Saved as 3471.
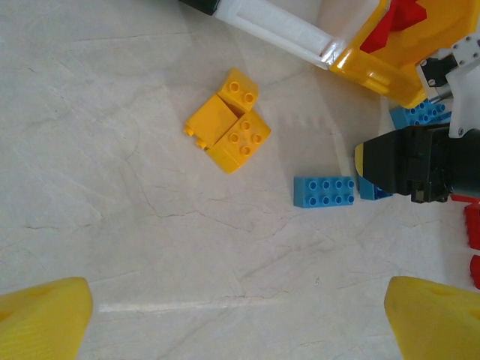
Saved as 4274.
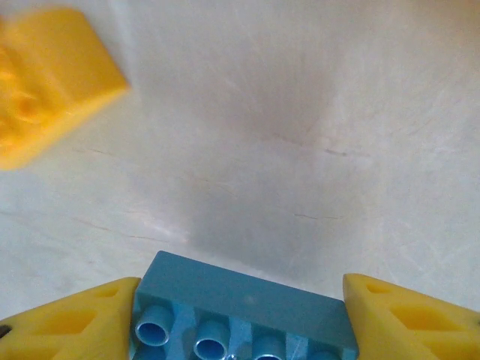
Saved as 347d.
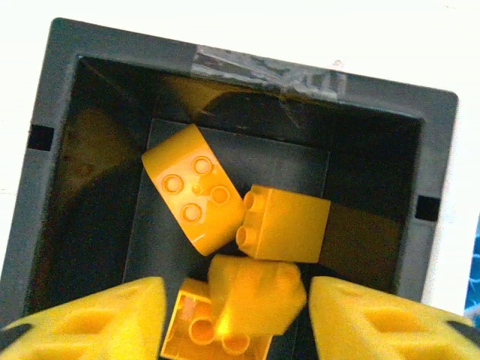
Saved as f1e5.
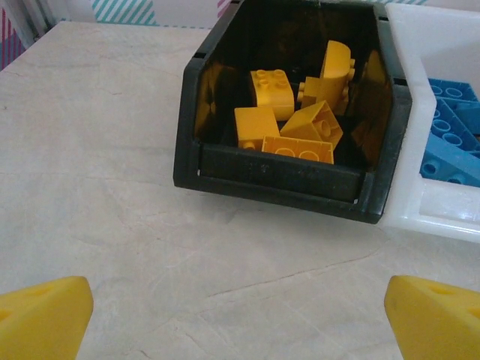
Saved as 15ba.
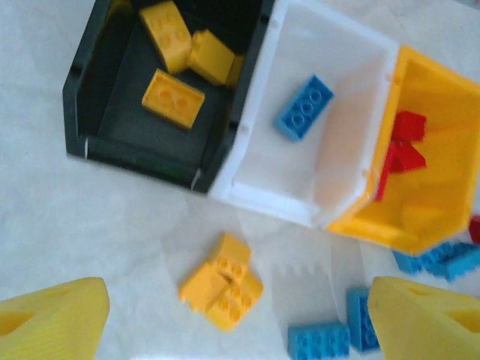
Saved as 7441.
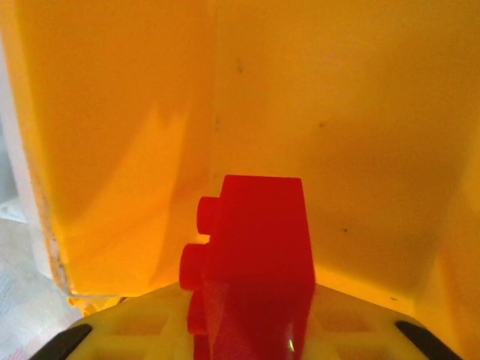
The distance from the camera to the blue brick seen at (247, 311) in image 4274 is 8.2 cm.
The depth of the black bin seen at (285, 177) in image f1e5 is 16.7 cm.
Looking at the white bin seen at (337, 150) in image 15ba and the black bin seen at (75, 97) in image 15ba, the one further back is the white bin.
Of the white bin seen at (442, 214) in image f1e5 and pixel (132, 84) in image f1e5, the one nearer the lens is the white bin seen at (442, 214) in image f1e5.
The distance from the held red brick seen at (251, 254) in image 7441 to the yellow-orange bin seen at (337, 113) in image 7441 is 7.1 cm.
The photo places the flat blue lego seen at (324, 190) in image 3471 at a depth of 30.5 cm.
